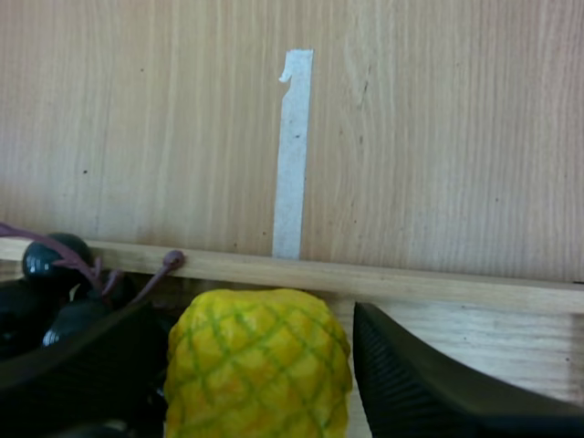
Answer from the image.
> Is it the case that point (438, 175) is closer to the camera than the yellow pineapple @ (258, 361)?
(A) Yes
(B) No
(B) No
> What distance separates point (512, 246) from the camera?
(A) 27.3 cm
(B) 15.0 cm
(B) 15.0 cm
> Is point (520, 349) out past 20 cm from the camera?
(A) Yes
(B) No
(B) No
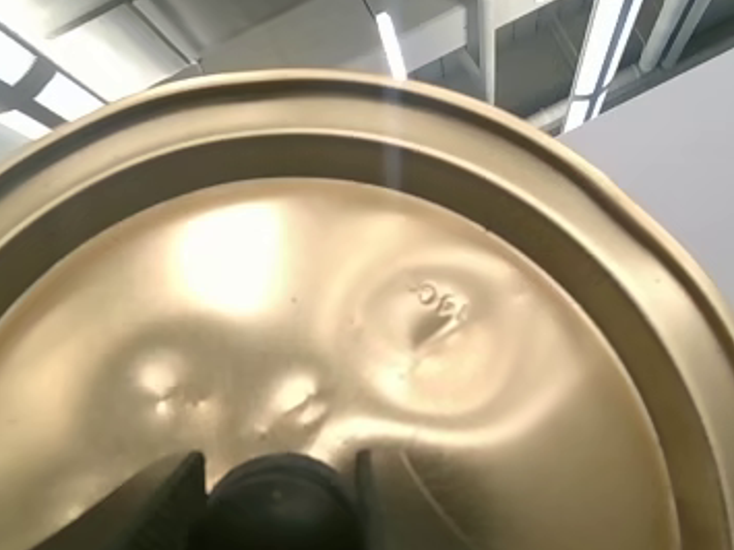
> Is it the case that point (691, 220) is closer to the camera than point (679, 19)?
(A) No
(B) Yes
(B) Yes
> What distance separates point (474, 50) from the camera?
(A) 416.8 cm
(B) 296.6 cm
(B) 296.6 cm
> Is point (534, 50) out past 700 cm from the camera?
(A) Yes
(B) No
(B) No
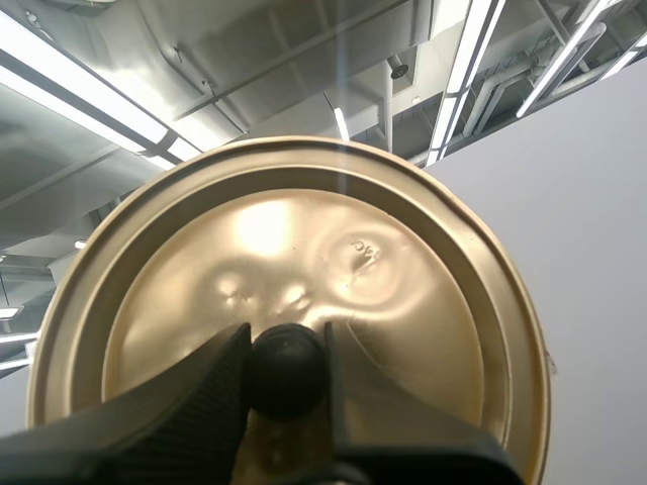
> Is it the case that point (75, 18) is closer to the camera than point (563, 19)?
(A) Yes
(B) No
(A) Yes
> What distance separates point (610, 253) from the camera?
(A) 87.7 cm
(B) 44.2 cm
(B) 44.2 cm
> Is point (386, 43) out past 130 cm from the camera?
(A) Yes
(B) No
(A) Yes
